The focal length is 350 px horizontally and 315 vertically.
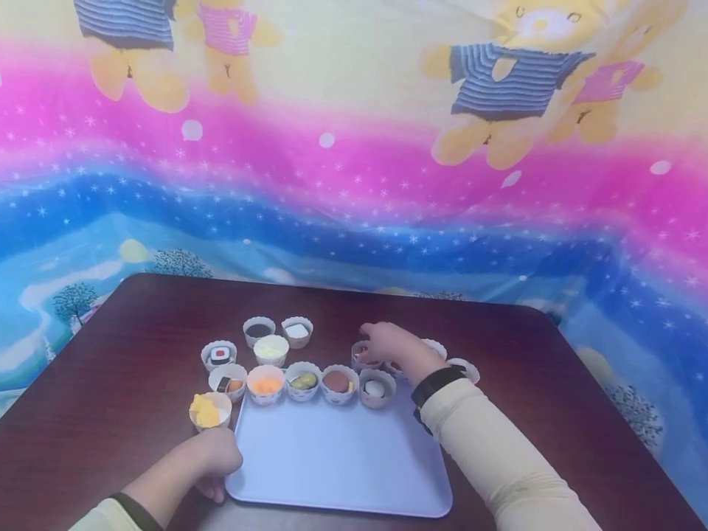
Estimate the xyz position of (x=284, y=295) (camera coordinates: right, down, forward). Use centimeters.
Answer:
(-17.4, 8.5, 85.7)

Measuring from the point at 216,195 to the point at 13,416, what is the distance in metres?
0.511

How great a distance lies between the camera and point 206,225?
688 millimetres

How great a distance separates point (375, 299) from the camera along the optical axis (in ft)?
2.947

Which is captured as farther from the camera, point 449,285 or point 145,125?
point 449,285

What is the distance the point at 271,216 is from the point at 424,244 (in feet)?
1.070

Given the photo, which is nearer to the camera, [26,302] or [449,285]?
[26,302]

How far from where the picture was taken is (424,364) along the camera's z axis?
0.483m

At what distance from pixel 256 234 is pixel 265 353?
292 mm

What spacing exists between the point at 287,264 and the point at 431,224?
1.048 feet

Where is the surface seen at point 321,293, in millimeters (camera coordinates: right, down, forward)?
(-83, 80, 888)

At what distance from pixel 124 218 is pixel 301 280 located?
0.420 metres

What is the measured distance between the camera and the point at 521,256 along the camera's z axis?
0.815 metres

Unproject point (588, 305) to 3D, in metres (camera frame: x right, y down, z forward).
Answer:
(0.482, 0.092, 0.795)

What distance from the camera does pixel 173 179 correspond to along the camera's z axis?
0.618 meters

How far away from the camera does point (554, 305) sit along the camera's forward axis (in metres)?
0.924

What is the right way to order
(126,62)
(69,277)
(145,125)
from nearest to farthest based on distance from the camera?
(126,62) → (145,125) → (69,277)

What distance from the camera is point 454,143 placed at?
61.1 cm

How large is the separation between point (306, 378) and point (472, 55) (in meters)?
0.597

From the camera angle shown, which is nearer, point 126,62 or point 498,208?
point 126,62

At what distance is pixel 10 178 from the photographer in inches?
17.95

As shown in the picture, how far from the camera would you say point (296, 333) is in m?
0.659

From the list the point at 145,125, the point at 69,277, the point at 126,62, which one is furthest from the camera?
the point at 69,277
